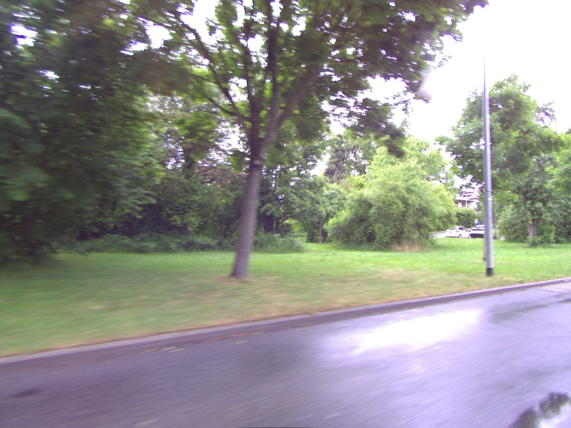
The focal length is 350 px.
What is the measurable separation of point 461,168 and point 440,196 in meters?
14.3

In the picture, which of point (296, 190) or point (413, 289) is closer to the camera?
point (413, 289)

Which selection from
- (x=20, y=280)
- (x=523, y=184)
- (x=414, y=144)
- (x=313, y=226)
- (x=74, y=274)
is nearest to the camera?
(x=20, y=280)

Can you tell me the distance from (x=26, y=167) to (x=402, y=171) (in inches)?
825

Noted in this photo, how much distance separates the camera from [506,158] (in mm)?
12693

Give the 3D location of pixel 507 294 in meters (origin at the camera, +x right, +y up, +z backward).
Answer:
(4.66, -1.62, -7.43)

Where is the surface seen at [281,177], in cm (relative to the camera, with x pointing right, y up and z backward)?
(-23, 184, -1843)

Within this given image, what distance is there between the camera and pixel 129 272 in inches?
341

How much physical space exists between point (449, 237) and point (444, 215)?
399 inches

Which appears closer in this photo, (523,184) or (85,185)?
(85,185)

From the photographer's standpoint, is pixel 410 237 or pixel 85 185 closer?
pixel 85 185

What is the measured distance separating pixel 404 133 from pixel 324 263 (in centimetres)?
454

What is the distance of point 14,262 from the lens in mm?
9140

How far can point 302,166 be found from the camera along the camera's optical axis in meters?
21.3

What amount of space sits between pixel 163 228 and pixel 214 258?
8568 mm

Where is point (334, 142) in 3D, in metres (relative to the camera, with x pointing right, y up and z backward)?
(2.71, 3.81, -19.61)

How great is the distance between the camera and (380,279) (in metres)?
8.27

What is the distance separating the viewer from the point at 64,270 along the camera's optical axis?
8.27 metres

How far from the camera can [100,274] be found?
26.5ft

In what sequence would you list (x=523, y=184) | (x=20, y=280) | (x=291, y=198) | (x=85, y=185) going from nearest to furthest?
(x=20, y=280)
(x=85, y=185)
(x=291, y=198)
(x=523, y=184)

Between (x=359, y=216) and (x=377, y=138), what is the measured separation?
14.9m

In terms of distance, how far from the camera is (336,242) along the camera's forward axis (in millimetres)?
25863

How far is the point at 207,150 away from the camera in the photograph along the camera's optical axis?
9979 mm
